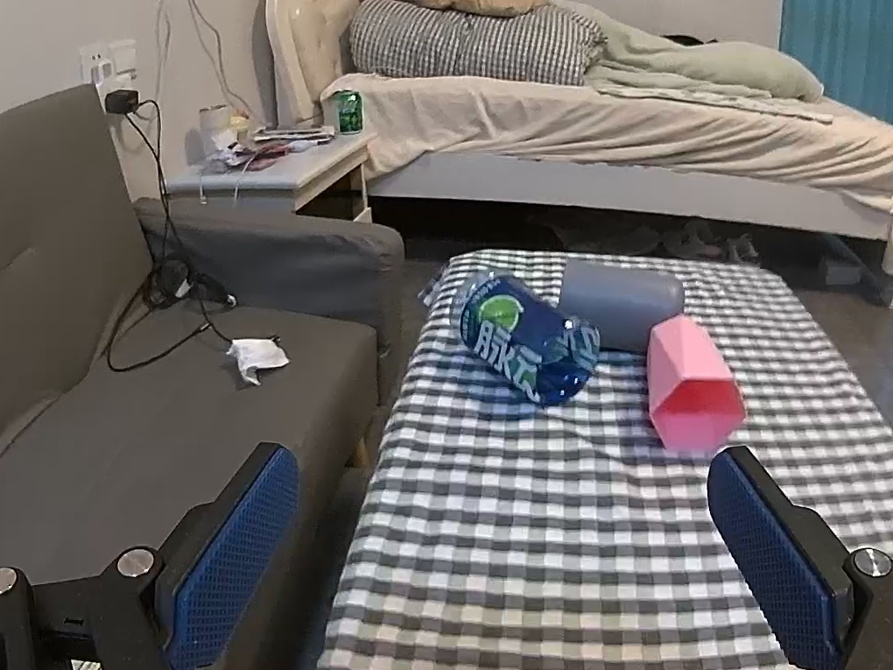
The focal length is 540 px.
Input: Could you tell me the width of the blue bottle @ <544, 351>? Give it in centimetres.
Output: 6.1 centimetres
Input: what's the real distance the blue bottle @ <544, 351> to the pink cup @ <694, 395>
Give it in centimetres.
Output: 10.5 centimetres
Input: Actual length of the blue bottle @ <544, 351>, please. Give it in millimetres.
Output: 113 millimetres
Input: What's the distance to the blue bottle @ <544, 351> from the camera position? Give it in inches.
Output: 14.2 inches
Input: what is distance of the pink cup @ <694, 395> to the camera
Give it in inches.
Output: 13.1 inches
